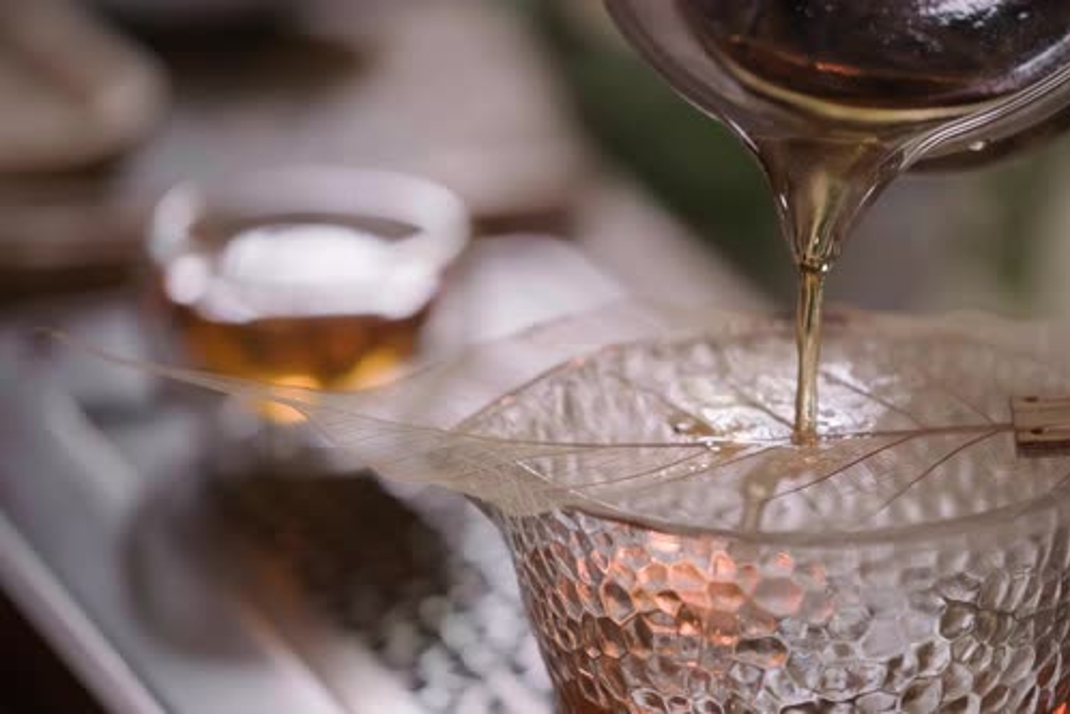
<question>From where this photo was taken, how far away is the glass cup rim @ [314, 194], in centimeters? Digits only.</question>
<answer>56.1</answer>
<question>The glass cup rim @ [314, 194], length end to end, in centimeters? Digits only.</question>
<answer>6.2</answer>
